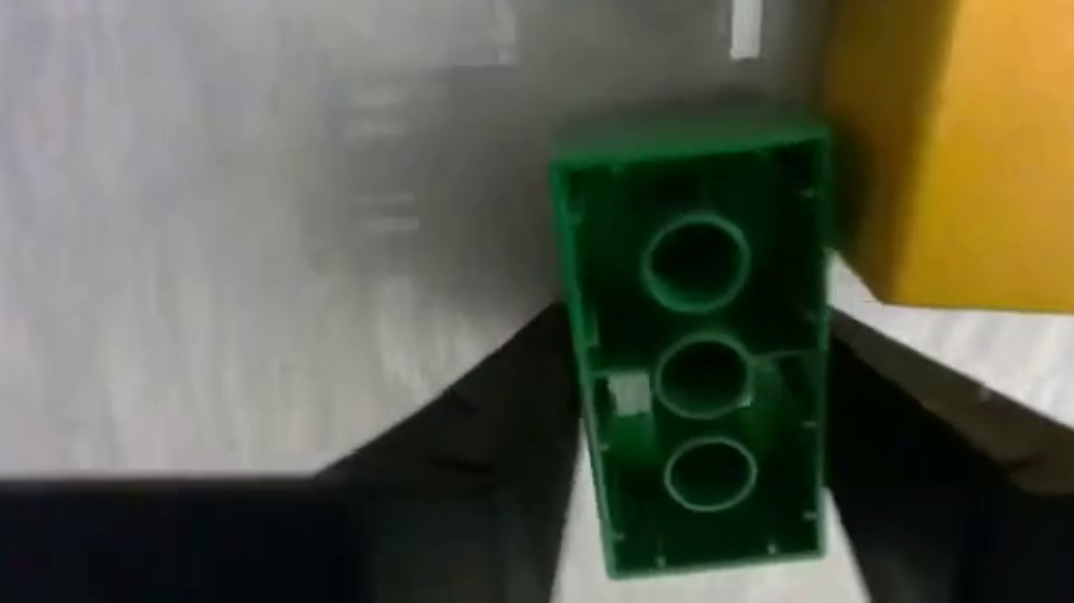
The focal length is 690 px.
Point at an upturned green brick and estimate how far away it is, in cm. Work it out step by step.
Position in the image: (700, 364)
Opposite edges: (575, 352), (824, 327)
Span in the image = √((824 - 575)² + (352 - 327)²) = 250 px
Real span ≈ 3.0 cm
Distance = focal length × real span / span in the image = 690 × 3.0 / 250 = 8.3 cm
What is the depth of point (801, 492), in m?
0.090
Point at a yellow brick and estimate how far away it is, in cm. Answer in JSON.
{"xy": [1037, 55], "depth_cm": 6.4}
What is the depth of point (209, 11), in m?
0.088
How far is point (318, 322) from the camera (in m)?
0.105
